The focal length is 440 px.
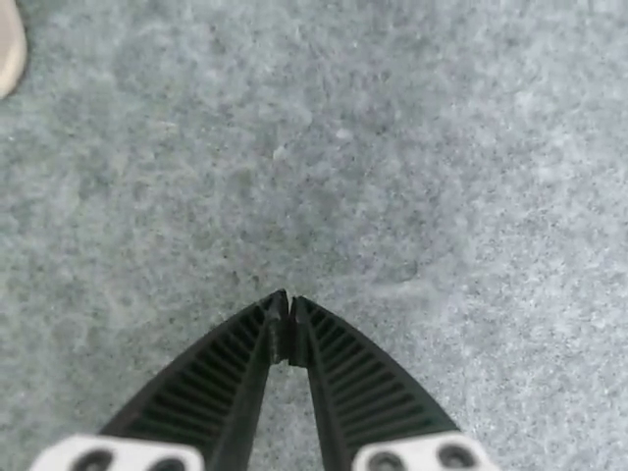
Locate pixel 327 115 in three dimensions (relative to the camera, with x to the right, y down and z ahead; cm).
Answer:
(0.5, -3.5, 13.4)

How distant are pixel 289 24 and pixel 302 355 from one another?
94mm

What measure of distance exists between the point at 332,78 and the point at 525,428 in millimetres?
131

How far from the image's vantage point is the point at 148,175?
125 mm

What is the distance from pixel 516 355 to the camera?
149mm

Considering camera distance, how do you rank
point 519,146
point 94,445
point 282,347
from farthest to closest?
point 519,146 > point 282,347 > point 94,445

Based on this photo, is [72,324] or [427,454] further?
[72,324]

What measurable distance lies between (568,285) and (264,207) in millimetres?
106

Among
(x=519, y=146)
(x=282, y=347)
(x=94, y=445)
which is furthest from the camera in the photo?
(x=519, y=146)

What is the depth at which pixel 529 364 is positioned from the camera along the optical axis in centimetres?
15.0

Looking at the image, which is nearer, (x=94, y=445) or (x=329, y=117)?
(x=94, y=445)

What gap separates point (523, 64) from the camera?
0.478 ft

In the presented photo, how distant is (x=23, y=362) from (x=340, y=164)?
0.342 ft

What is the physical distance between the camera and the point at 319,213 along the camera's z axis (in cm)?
13.5

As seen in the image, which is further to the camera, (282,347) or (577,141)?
(577,141)

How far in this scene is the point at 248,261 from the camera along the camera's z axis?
0.131 m

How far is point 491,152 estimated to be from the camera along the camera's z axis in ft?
0.475

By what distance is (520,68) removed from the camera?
0.146m

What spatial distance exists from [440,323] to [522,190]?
0.051 meters

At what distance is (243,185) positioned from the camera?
0.130 m

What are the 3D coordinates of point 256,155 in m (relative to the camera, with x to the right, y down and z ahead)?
(-0.016, -0.022, 0.131)

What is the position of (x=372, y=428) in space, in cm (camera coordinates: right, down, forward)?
(1.1, 3.6, 8.1)

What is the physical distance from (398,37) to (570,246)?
0.295ft
